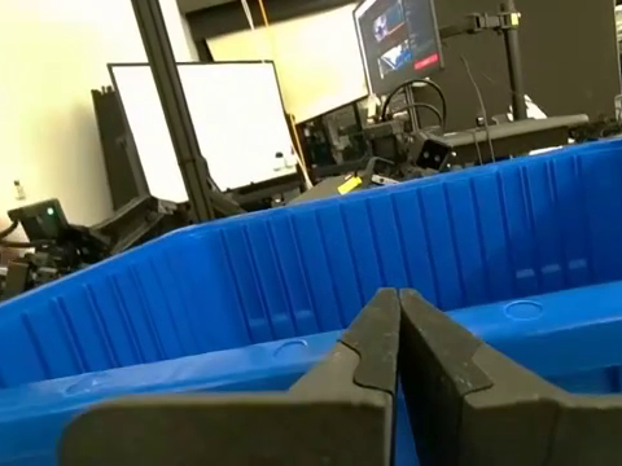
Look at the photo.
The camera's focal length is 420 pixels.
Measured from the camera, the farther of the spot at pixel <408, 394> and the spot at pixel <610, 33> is the spot at pixel <610, 33>.
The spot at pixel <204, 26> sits 3.36 m from the camera.
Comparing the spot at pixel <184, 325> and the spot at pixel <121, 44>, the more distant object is the spot at pixel <121, 44>.
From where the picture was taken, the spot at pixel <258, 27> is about 3.30 m away.
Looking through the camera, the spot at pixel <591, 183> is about 0.32 m away.
